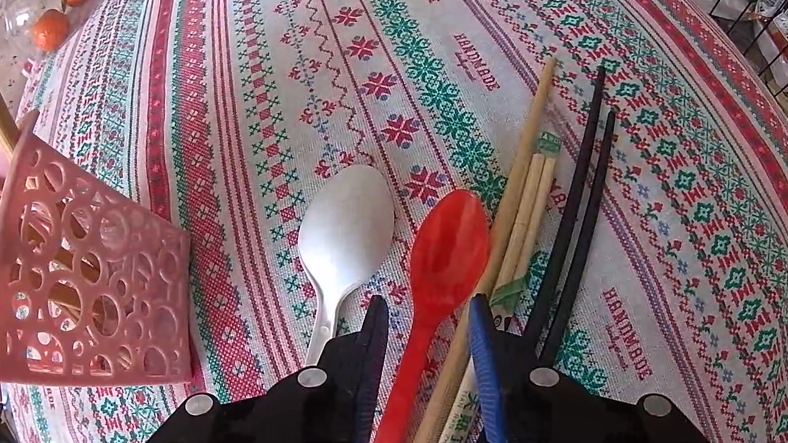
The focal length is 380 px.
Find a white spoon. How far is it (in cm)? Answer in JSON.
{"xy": [343, 232], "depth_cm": 13.0}
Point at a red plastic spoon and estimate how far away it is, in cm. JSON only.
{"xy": [431, 281], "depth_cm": 13.1}
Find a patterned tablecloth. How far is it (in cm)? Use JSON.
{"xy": [340, 31], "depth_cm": 18.1}
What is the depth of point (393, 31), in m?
0.180
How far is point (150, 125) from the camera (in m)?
0.166
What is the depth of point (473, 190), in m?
0.150
